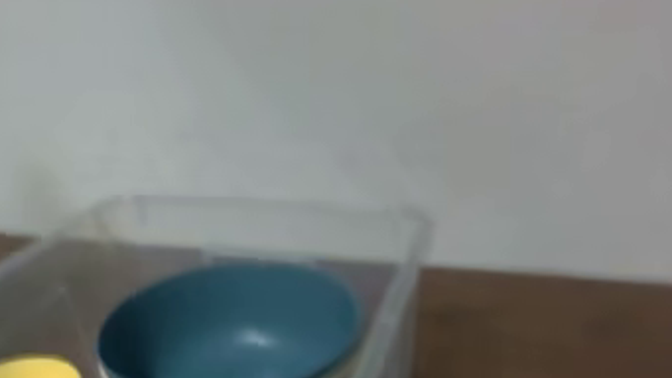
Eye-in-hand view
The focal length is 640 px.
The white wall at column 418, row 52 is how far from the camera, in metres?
0.62
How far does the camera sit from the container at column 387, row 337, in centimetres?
31
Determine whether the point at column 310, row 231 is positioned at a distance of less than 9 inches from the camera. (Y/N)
N.
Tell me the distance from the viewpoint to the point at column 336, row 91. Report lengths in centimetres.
65
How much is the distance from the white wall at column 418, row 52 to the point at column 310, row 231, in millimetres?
239
